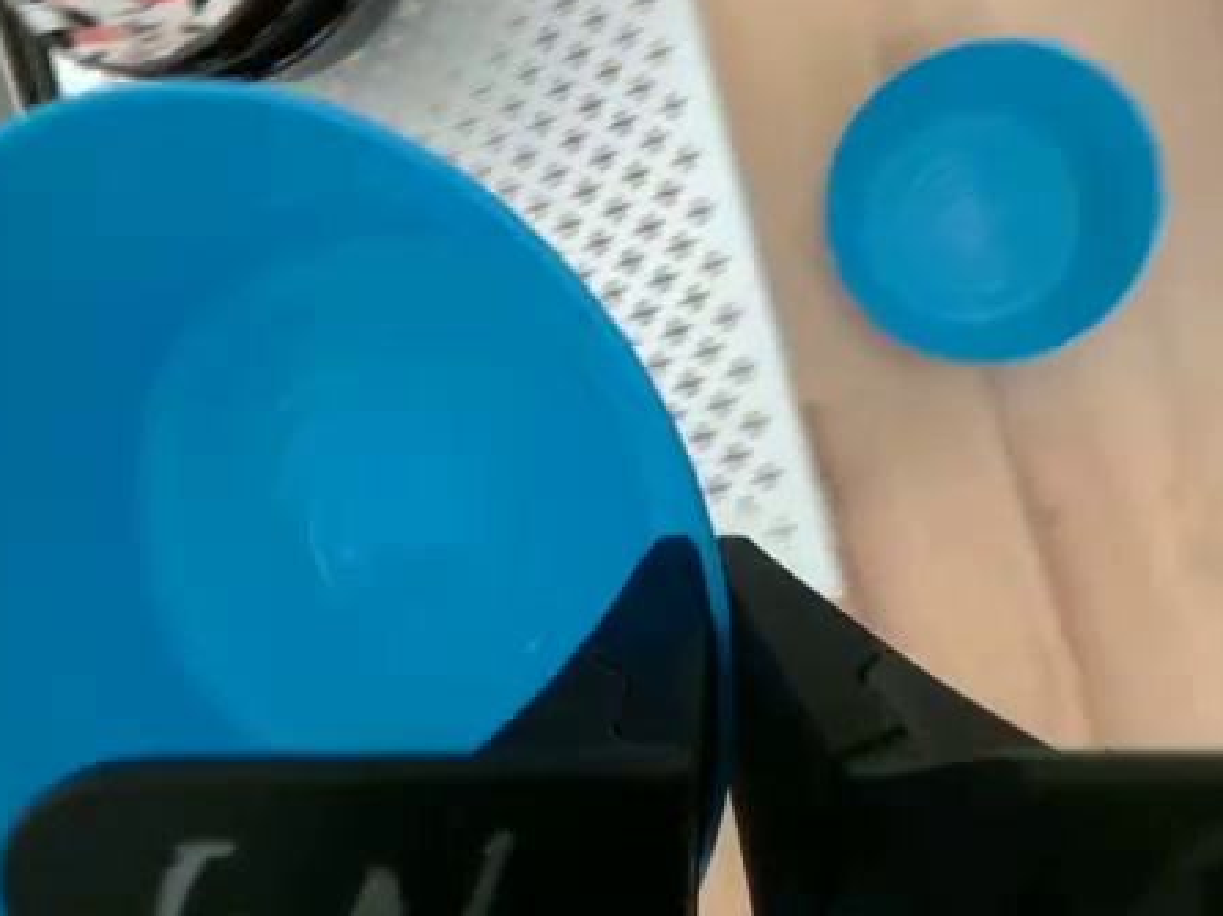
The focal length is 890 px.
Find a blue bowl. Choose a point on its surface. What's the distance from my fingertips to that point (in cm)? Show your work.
Where the fingertips would meet: at (711, 586), depth ≈ 11.0 cm
Blue bowl: at (996, 190), depth ≈ 36.6 cm
Forward = object depth - fingertip depth = 36.6 - 11.0 = 25.6 cm
Right of the fingertips ≈ 14.2 cm
Down from the fingertips ≈ -11.9 cm
Straight-line distance = sqrt(forward^2 + right^2 + down^2) = sqrt(25.6^2 + 14.2^2 + (-11.9)^2) = 31.6 cm
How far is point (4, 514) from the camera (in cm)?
14.1
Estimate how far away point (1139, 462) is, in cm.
36.4
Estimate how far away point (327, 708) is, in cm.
16.0
